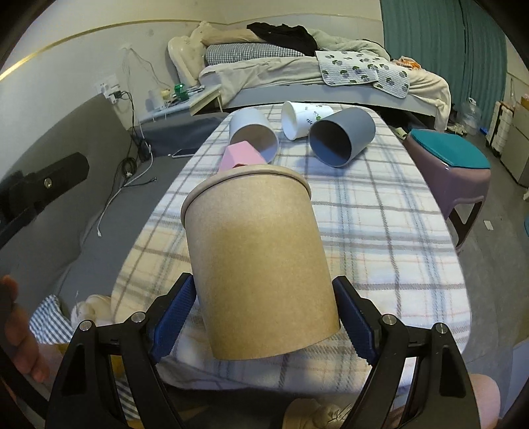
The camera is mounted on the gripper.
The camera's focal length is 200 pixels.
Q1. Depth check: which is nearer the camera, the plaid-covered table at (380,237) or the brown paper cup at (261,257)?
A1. the brown paper cup

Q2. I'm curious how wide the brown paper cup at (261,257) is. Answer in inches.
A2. 2.7 inches

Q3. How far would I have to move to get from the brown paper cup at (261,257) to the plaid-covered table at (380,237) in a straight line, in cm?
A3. 15.6 centimeters

